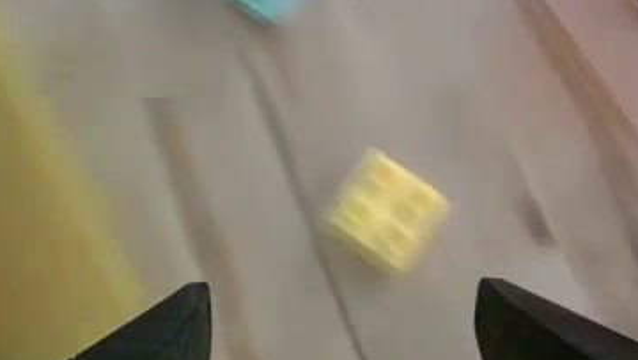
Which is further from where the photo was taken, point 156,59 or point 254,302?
point 156,59

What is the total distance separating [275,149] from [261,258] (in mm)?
44

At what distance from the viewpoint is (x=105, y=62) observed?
9.41 inches

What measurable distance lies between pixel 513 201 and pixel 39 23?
20.8 cm

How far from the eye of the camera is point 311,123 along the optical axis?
0.23 m

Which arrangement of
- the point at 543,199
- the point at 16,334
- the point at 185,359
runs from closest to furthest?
the point at 185,359, the point at 16,334, the point at 543,199

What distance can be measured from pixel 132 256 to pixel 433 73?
0.14m

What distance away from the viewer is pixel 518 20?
25.5 cm

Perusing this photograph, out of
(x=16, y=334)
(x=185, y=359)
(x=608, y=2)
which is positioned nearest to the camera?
(x=185, y=359)

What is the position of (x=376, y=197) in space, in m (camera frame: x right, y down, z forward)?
(0.020, 0.007, 0.206)

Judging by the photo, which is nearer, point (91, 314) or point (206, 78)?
point (91, 314)

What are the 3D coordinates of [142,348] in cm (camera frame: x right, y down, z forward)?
(-2.4, 2.3, 7.6)

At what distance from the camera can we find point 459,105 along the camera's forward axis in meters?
0.24

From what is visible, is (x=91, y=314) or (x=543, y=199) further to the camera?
(x=543, y=199)

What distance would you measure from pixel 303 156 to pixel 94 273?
0.300 ft

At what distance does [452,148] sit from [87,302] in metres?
0.15

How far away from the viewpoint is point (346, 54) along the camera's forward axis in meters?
0.25

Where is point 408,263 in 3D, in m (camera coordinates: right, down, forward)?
(0.034, 0.032, 0.220)

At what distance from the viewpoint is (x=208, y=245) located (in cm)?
21.8

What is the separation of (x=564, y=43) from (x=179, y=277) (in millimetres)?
187

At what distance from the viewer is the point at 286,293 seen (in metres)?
0.21

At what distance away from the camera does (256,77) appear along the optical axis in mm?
240

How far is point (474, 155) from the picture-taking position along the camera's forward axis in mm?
235
